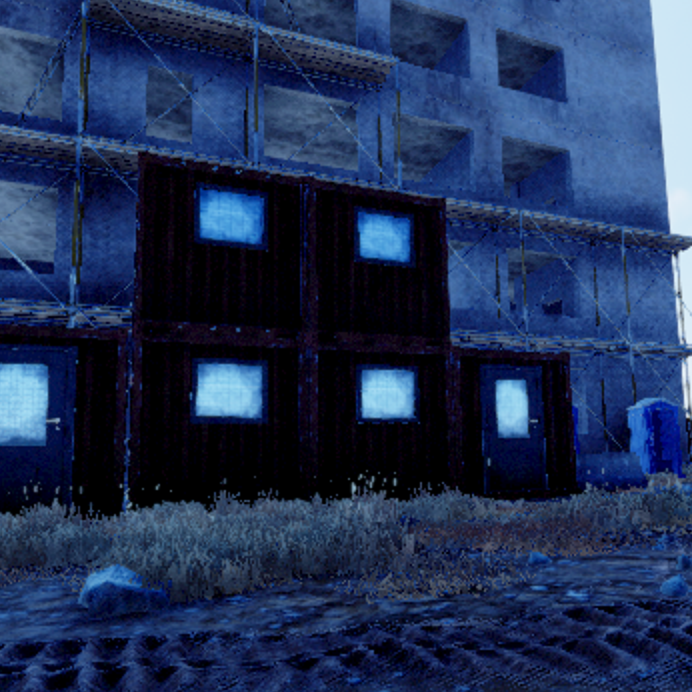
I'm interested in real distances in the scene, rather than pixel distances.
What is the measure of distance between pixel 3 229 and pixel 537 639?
22579 millimetres

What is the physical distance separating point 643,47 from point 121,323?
22246 millimetres

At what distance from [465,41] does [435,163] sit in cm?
438

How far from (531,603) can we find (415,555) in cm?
141

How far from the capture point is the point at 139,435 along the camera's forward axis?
9007 millimetres

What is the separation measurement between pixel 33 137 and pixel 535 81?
62.1 feet

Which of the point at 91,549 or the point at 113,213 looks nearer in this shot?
the point at 91,549

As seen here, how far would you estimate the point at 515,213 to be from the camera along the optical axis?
1930cm

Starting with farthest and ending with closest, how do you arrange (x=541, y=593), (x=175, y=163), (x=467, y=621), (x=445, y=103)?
(x=445, y=103) → (x=175, y=163) → (x=541, y=593) → (x=467, y=621)

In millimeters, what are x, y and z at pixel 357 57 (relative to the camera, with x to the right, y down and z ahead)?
(473, -8299, 19027)

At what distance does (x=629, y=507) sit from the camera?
5857mm

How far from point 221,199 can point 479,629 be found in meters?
8.63

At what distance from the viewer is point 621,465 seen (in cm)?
1198

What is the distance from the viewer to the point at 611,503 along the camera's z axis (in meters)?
6.12

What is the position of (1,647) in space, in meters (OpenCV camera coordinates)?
(-1.25, 1.12, 2.49)

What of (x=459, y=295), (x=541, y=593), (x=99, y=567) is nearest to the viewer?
(x=541, y=593)

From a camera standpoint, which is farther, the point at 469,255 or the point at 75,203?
the point at 469,255

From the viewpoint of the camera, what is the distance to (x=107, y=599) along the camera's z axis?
310cm

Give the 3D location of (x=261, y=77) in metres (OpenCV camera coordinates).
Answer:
(-2.29, -7.76, 19.46)

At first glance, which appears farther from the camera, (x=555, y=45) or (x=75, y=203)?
(x=555, y=45)

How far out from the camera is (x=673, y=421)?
59.8 feet

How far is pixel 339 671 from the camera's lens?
6.76 feet

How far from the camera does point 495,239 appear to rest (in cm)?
2073
